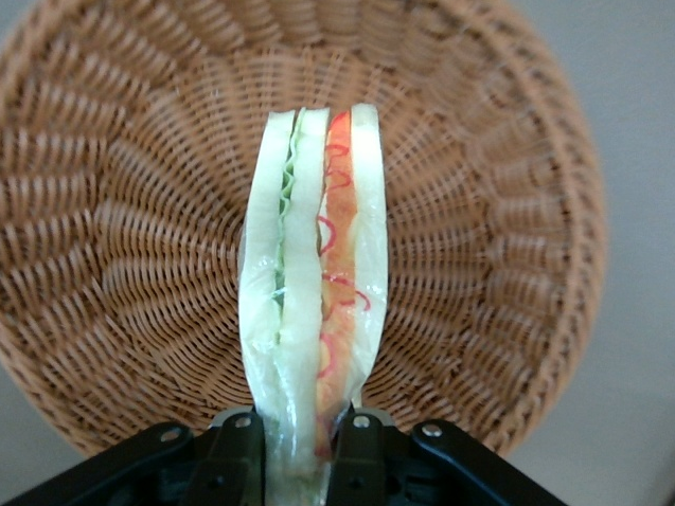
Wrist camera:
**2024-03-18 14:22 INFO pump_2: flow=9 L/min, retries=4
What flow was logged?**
9 L/min

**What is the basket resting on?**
It's on a plain grey surface.

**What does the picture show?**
A black gripper holds a clear-wrapped white-bread sandwich over a round brown wicker basket.

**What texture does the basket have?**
A woven wicker texture

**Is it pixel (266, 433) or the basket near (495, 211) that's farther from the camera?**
basket near (495, 211)

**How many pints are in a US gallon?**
8 pints

